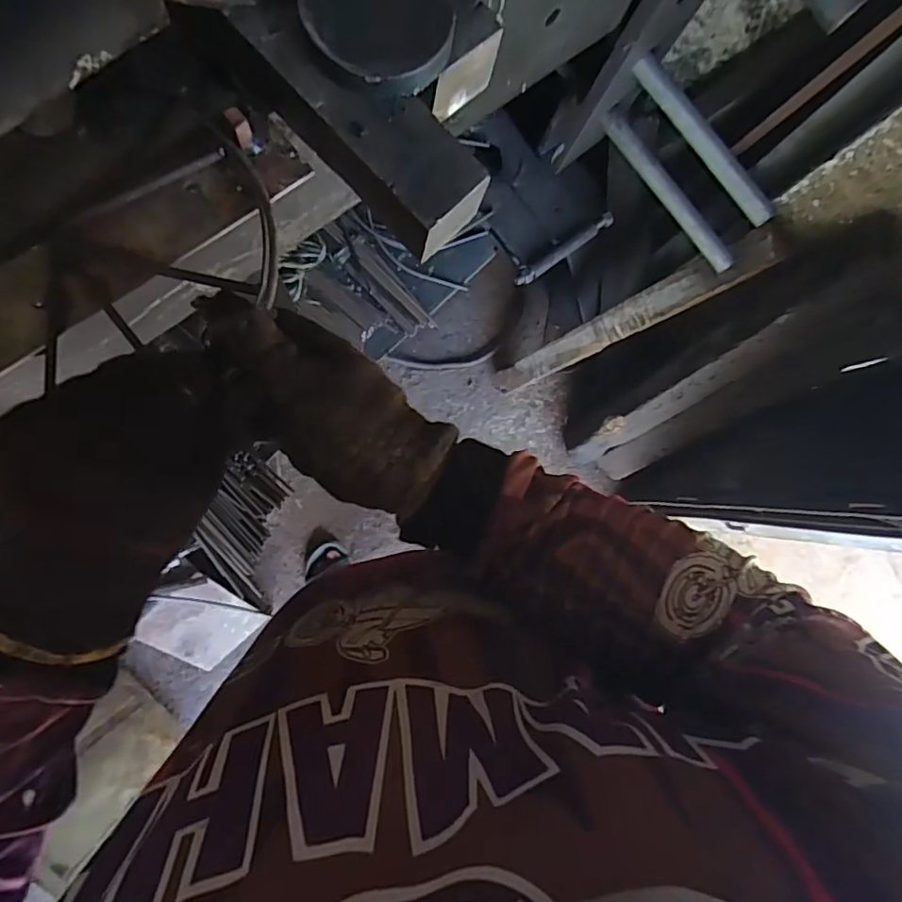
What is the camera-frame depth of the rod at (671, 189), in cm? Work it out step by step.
Edges: (607, 115), (728, 269)
True size across the view: about 25.7 cm
Size in pixels = sqrt((728 - 607)^2 + (269 - 115)^2) = 196 px
Focal length: about 580 px
Distance from the camera = focal length * true size / size in pixels = 580 * 25.7 / 196 = 76.1 cm
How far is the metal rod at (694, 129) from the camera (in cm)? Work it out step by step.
Edges: (639, 59), (768, 221)
True size across the view: about 23.6 cm
Size in pixels = sqrt((768 - 639)^2 + (221 - 59)^2) = 207 px
Distance from the camera = focal length * true size / size in pixels = 580 * 23.6 / 207 = 66.1 cm
